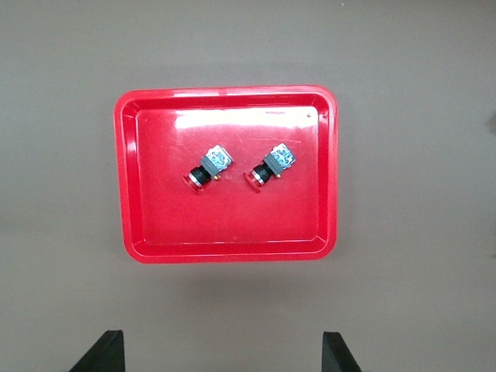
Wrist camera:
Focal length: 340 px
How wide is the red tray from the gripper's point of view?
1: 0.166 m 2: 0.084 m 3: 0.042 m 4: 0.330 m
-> 4
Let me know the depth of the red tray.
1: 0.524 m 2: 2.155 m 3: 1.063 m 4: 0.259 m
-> 1
